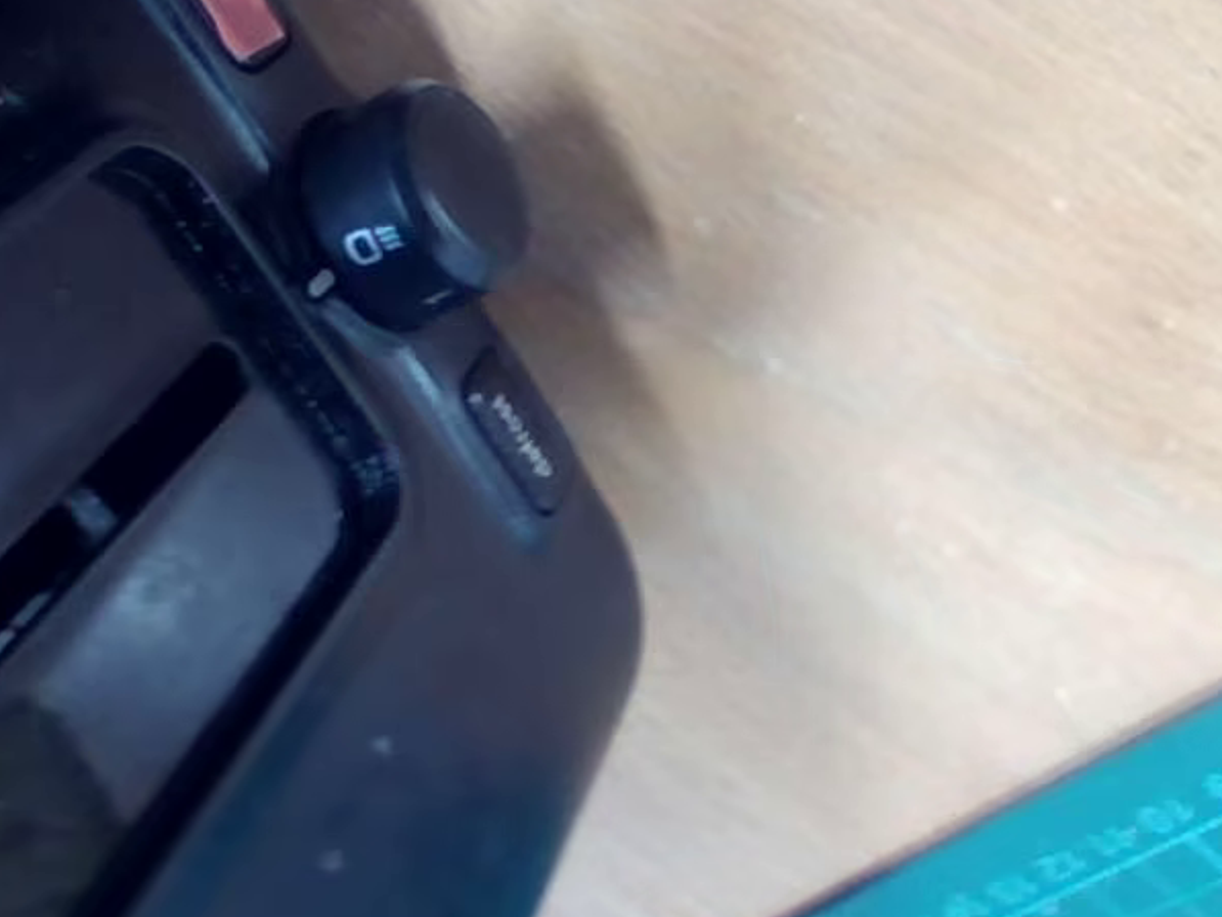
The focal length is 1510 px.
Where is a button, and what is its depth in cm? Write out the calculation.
Location: (506, 406)
Opposite edges: (476, 364), (565, 495)
Span in the image = √((565 − 476)² + (495 − 364)²) = 158 px
Physical span ≈ 2.9 cm
Depth = focal length × physical span ÷ span in the image = 1510 × 2.9 ÷ 158 = 27.7 cm
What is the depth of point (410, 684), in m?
0.228
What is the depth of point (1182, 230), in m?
0.263
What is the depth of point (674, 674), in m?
0.361
